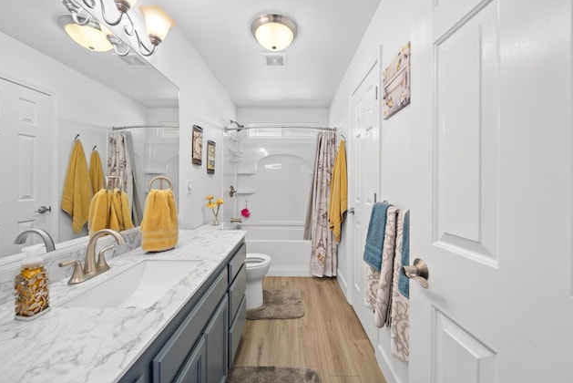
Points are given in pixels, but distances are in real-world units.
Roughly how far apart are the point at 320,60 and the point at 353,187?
1323mm

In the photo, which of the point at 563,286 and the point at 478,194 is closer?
the point at 563,286

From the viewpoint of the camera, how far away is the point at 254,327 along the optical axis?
6.54ft

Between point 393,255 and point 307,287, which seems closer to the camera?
point 393,255

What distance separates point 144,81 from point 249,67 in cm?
133

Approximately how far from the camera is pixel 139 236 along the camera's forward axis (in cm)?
146

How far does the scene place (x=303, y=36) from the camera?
1973 mm

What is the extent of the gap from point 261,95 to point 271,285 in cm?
254

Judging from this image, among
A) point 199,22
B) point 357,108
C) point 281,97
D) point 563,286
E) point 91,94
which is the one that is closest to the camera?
point 563,286

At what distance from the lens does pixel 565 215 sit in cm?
37

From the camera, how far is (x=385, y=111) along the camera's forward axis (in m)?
1.48

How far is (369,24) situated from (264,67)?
1.12 m

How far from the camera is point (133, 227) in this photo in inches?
54.9

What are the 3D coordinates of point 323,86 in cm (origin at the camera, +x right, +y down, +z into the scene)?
(48, -134, 297)

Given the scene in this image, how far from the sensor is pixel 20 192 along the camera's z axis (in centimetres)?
83

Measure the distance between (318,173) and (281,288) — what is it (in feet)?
4.93

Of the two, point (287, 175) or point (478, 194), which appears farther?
point (287, 175)

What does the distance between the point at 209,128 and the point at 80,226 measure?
1672 millimetres

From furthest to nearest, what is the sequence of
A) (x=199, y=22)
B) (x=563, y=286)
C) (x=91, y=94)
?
1. (x=199, y=22)
2. (x=91, y=94)
3. (x=563, y=286)

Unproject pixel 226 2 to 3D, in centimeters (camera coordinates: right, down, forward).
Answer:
(-41, -128, 160)

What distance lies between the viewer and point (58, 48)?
940 mm

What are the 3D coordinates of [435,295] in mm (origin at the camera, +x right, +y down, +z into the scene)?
(433, 302, 670)

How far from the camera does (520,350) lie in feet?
1.41
